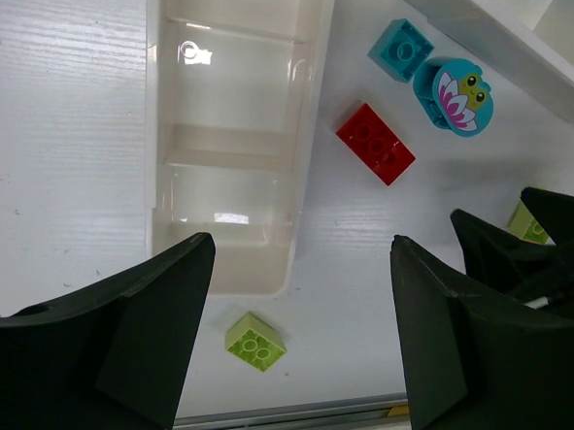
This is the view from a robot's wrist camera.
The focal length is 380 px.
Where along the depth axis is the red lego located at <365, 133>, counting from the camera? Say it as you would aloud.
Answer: Twenty-nine centimetres.
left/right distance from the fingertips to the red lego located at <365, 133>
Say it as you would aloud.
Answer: Five centimetres right.
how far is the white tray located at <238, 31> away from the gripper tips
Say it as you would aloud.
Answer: Eighteen centimetres.
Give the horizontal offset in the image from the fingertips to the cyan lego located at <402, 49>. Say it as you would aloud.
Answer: Seven centimetres right.
